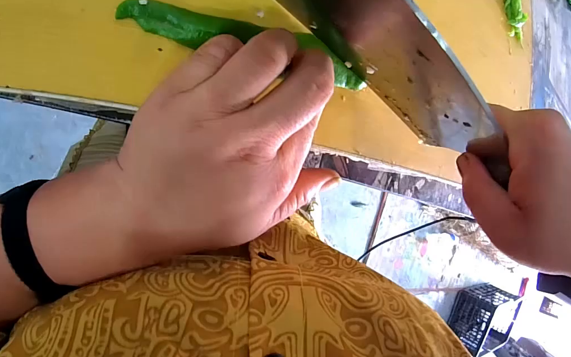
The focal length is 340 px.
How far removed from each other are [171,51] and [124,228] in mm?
89

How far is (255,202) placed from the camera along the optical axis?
153 millimetres

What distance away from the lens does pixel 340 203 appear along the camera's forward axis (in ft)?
3.901

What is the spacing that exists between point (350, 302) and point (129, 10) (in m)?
0.182

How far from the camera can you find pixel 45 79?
13.2cm

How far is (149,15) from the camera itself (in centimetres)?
14.4

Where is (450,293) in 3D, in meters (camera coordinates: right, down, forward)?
(0.961, 0.647, 1.743)

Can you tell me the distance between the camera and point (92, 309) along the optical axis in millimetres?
124

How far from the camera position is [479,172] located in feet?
0.521

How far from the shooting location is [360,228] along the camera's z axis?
4.126 feet

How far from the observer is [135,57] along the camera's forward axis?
0.491ft

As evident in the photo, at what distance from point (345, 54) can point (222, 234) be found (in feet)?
0.405

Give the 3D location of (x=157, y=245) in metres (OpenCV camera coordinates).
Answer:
(-0.061, 0.032, 0.154)

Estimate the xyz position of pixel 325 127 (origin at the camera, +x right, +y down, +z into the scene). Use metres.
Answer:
(0.025, -0.031, 0.209)

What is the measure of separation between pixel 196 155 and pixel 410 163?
170 mm

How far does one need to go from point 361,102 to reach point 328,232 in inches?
40.43

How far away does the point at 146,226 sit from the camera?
148 mm
